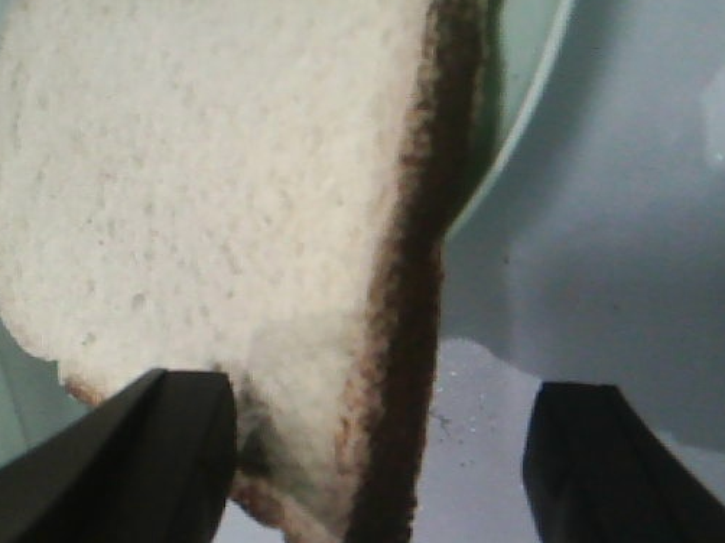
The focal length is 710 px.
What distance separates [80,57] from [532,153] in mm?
103

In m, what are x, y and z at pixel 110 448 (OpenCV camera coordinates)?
(-0.031, 0.022, 0.089)

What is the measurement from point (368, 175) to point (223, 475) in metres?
0.05

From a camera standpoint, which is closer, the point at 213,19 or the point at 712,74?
the point at 712,74

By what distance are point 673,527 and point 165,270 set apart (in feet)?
0.33

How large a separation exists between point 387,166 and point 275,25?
3.7 centimetres

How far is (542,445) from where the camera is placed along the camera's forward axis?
0.350 ft

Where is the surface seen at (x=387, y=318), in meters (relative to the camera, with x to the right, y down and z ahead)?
(0.004, 0.007, 0.107)

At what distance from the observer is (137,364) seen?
148 mm

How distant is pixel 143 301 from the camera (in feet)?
0.48

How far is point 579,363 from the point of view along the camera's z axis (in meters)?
0.14

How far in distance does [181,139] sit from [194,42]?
1.8cm

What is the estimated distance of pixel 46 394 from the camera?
0.23 m

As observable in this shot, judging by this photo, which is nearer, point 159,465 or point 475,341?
point 159,465

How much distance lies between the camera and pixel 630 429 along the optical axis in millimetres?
98

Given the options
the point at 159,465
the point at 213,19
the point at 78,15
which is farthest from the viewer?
the point at 78,15

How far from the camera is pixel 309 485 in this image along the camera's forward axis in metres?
0.11

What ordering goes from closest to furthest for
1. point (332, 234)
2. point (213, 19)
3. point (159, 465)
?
point (159, 465) < point (332, 234) < point (213, 19)

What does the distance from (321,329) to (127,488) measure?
3.9cm

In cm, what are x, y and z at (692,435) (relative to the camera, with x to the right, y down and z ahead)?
(5.9, 2.9, 12.7)

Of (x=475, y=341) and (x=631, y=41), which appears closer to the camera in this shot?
(x=631, y=41)

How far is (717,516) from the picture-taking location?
80 millimetres

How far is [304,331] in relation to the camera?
0.12 meters
